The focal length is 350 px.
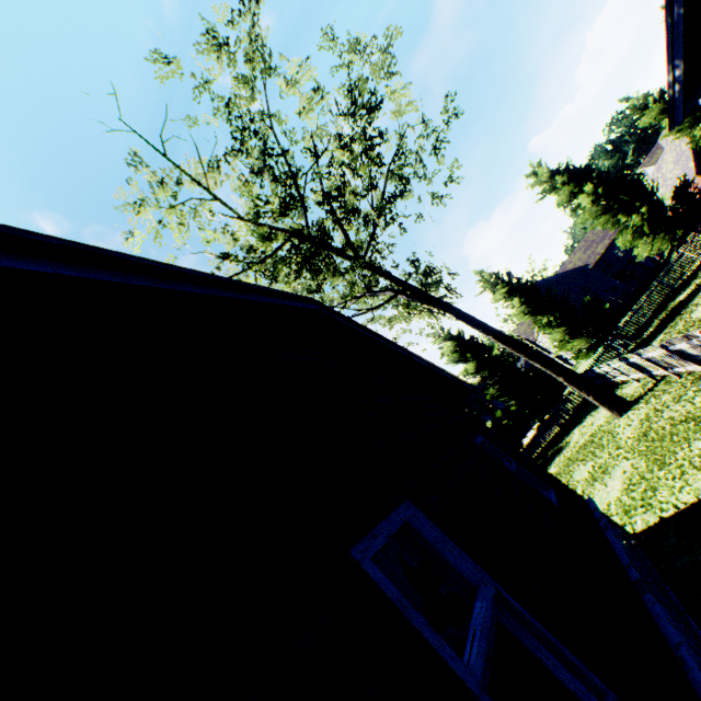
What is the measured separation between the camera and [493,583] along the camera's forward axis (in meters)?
2.41

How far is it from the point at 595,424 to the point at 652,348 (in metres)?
8.39

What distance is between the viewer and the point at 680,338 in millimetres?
8586

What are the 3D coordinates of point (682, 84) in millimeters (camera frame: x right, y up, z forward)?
(6402, 5115, 6750)

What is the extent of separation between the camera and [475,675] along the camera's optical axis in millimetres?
1619

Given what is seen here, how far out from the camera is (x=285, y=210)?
15.8 metres

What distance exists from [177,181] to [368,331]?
13.0 meters

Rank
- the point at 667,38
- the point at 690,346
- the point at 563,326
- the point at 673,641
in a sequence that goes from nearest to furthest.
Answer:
the point at 673,641 → the point at 667,38 → the point at 690,346 → the point at 563,326

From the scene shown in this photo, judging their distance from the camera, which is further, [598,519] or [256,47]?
[256,47]

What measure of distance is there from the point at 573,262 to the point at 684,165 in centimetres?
2225

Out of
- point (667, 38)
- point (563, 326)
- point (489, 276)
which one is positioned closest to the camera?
point (667, 38)

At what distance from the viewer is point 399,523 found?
7.86 ft

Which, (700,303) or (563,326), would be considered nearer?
(700,303)

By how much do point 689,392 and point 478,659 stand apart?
12286 millimetres

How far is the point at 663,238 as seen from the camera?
26078 mm

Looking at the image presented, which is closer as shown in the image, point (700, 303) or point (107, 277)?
point (107, 277)

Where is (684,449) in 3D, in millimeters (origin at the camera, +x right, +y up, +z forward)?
(7702, -2289, 8094)

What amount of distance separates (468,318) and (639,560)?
1180 cm

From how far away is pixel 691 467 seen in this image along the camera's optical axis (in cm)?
726

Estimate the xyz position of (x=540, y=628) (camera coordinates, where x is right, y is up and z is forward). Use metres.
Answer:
(1.22, -1.79, 2.26)

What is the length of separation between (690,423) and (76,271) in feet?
39.9

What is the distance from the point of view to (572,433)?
20.7m

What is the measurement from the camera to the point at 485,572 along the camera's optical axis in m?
2.51
